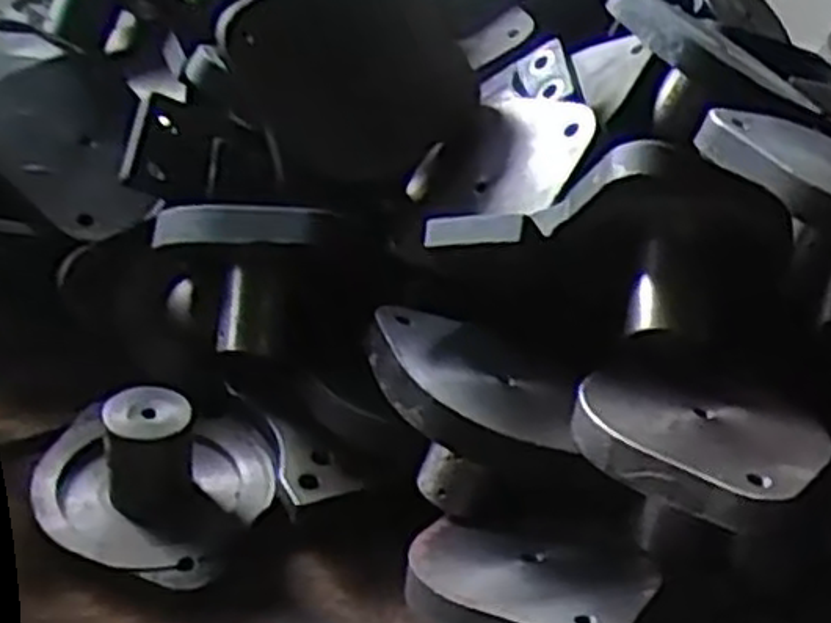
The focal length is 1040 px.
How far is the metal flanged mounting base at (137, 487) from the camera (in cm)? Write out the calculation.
Opposite edges: (57, 438), (250, 527)
Physical size ≈ 13.3 cm
Size in pixels = √((250 − 57)² + (527 − 438)²) = 213 px
Depth = focal length × physical size ÷ size in pixels = 1040 × 13.3 ÷ 213 = 64.9 cm
